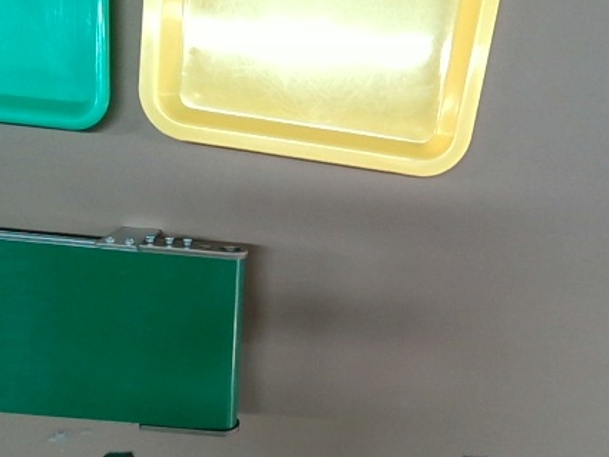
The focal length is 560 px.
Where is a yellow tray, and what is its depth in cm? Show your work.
Position in the image: (303, 40)
Opposite edges: (143, 32), (487, 50)
Span in pixels = √((487 - 143)² + (50 - 32)²) = 344 px
Actual span ≈ 26.4 cm
Distance = focal length · actual span / span in pixels = 560 · 26.4 / 344 = 43.0 cm
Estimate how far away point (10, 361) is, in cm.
44.6
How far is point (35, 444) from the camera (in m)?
0.550
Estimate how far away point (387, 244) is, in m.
0.497
